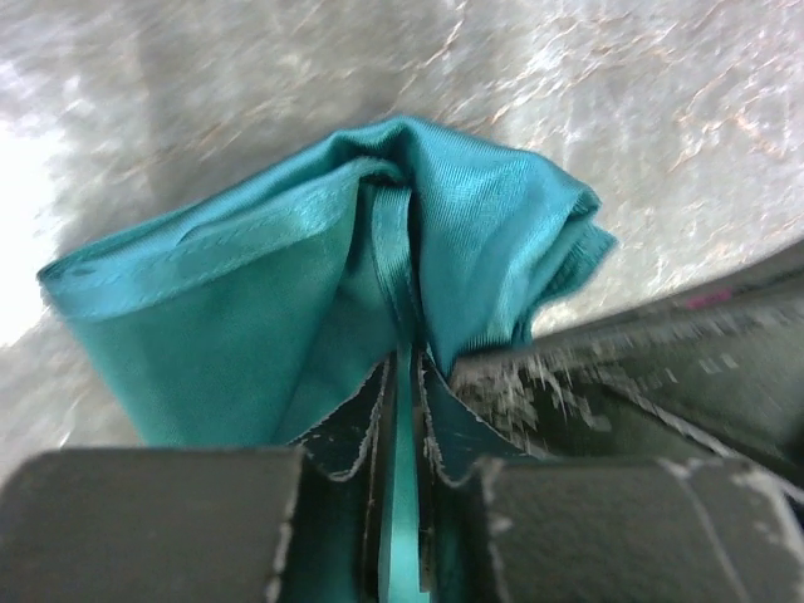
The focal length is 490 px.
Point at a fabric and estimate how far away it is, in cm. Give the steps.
Location: (235, 314)
Edges: (102, 374), (570, 178)
Size in the image = √((570 − 102)² + (374 − 178)²) = 507 px
Physical size ≈ 11.9 cm
Distance from the camera = focal length × physical size ÷ size in the image = 490 × 11.9 ÷ 507 = 11.5 cm
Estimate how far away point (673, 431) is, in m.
0.097
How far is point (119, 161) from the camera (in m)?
0.107
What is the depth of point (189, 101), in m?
0.110
